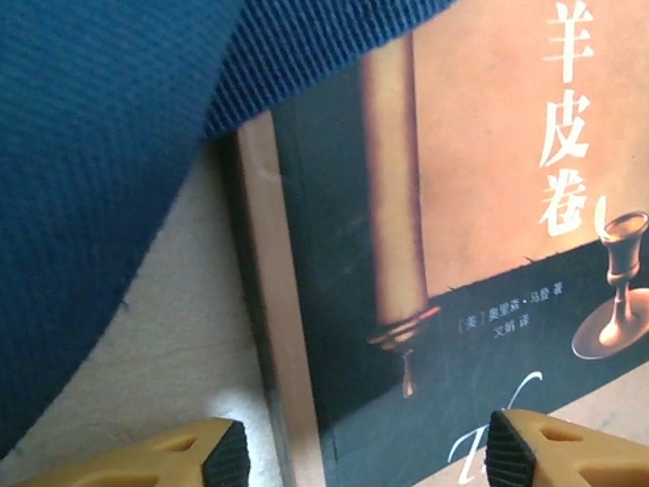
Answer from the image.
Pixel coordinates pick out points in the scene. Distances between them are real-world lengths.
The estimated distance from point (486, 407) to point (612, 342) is 1.8 in.
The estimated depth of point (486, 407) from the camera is 4.6 in.
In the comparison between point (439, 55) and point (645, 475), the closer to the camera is point (645, 475).
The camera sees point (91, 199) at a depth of 2.5 in.
